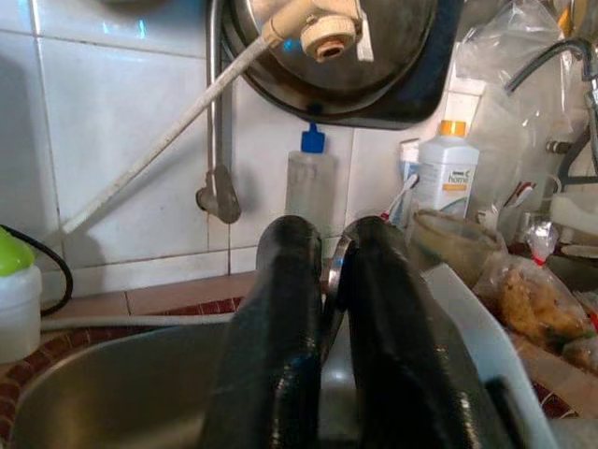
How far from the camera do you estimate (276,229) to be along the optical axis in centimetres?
10.0

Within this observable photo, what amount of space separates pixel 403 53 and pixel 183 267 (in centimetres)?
37.8

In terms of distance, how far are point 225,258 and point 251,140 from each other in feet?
0.524

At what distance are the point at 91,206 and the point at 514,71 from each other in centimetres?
63.3

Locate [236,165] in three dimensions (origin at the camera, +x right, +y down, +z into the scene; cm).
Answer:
(-8.3, -7.3, 48.1)

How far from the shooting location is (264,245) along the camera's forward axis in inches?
3.82

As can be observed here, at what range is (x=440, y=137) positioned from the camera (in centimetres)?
58.5

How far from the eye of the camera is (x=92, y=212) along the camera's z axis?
39.7 cm

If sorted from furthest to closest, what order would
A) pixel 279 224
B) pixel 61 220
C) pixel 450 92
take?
1. pixel 450 92
2. pixel 61 220
3. pixel 279 224

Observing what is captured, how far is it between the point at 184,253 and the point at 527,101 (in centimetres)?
55.6

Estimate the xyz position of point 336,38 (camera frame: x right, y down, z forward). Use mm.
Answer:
(27, -142, 290)

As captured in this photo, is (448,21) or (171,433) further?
(448,21)

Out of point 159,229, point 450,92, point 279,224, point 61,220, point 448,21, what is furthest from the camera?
point 450,92

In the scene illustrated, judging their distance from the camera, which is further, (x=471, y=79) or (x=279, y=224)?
(x=471, y=79)

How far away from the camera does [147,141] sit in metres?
0.419

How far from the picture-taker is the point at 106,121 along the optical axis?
39.5 cm

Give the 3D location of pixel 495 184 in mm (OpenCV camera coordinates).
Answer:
(326, -63, 629)

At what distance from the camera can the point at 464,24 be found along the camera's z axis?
1.918 feet

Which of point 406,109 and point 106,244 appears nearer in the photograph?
point 106,244

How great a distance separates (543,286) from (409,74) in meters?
0.310

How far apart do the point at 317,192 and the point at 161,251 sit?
0.684 ft

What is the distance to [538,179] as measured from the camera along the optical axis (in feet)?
2.421

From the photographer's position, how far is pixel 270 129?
494 mm
